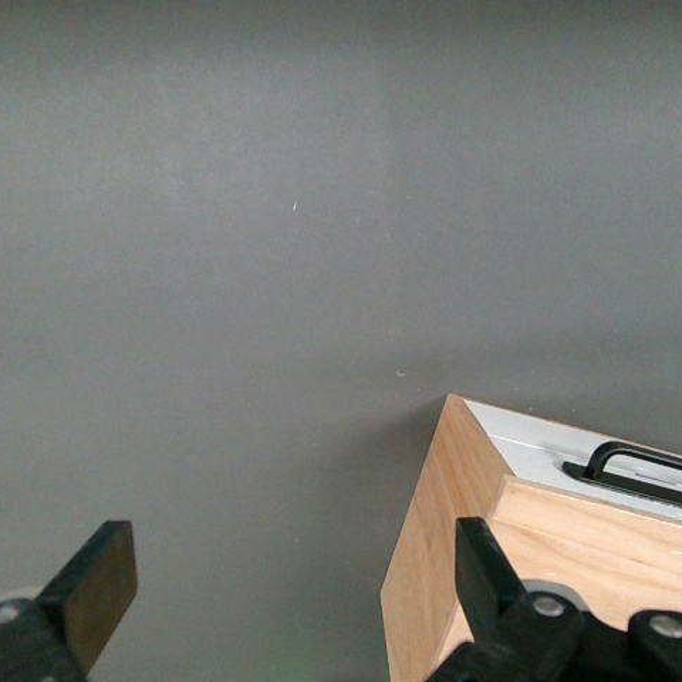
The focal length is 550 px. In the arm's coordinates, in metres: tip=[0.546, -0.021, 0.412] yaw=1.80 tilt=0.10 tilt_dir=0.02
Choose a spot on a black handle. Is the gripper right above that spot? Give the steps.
Black handle: pixel (605, 451)
Going straight down, the gripper lands at: (329, 332)
Offset right in the picture ~ 0.220 m
Offset up in the picture ~ -0.074 m
Picture right, in the arm's axes = (cos(yaw), sin(yaw)) = (cos(1.80), sin(1.80)) = (-0.227, 0.974)
Picture up, in the arm's axes = (-sin(yaw), cos(yaw)) = (-0.974, -0.227)
Move = offset right * picture right + offset up * picture up = 0.220 * (-0.227, 0.974) + (-0.074) * (-0.974, -0.227) = (0.022, 0.231) m
New position = tip + move = (0.546, -0.021) + (0.022, 0.231) = (0.568, 0.210) m
Distance to move = sqrt(0.022**2 + 0.231**2) = 0.232 m
Lined up (within 0.02 m)? 0.232 >= 0.02, so no
